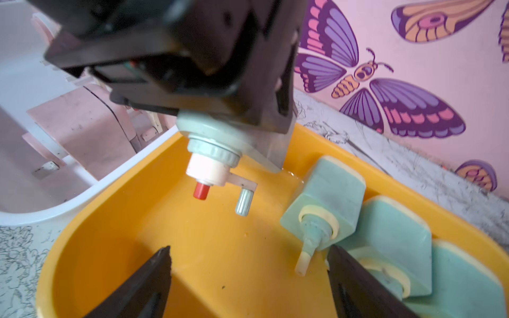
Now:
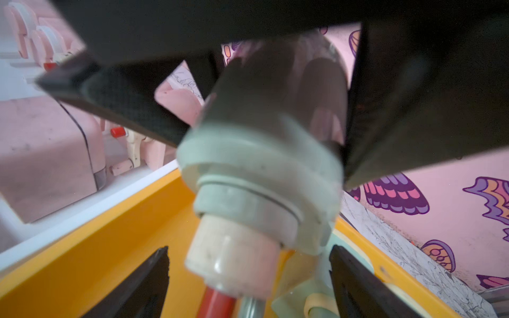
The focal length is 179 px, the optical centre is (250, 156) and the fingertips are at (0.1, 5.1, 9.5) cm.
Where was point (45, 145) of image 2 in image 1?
[90, 123]
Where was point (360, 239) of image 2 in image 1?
[359, 163]
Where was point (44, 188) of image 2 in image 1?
[100, 154]
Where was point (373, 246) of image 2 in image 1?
[374, 168]
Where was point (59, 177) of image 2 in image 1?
[107, 145]
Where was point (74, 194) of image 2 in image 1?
[121, 157]
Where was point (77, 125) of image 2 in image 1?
[105, 105]
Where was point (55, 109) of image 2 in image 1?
[89, 96]
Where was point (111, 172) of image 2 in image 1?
[142, 138]
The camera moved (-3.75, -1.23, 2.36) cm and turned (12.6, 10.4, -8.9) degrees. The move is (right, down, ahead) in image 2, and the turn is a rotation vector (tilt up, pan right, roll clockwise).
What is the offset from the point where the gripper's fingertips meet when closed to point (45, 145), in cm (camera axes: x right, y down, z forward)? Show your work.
Match in image 1: (90, 123)
Lens distortion: small, but non-square pixels can throw off triangulation
Depth by eye ≈ 12.1 cm
Right of the camera = (x − centre x) × depth ÷ focal length = (45 − 250) × 12.1 ÷ 179 = -13.9 cm
Down from the camera = (y − centre y) × depth ÷ focal length = (145 − 156) × 12.1 ÷ 179 = -0.7 cm
Offset = (right, down, depth) − fingertips = (-13.9, -0.7, 12.1) − (0.1, 5.1, 9.5) = (-14.0, -5.8, 2.6) cm
Between the fingers? no
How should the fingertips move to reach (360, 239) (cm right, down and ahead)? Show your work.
Match in image 1: (359, 163)
Lens distortion: small
With the camera's turn undone = (359, 163) rotated by (-12.6, -10.4, 8.9) degrees = (317, 215)
Shift in x = 317 − 360 = -43 px
Pixels from centre = 317 − 250 = 67 px
Depth = (focal length × move right − pixels from centre × move ahead) ÷ shift = (179 × (-3.75) − 67 × 2.36) ÷ (-43) = (-671.25 − 158.12) ÷ (-43) = -829.37 ÷ (-43) = 19.3 cm
Right of the camera ≈ 12.0 cm
Down from the camera ≈ 8.4 cm
Offset = (right, down, depth) − fingertips = (12.0, 8.4, 19.3) − (0.1, 5.1, 9.5) = (11.9, 3.3, 9.8) cm
Between the fingers? no
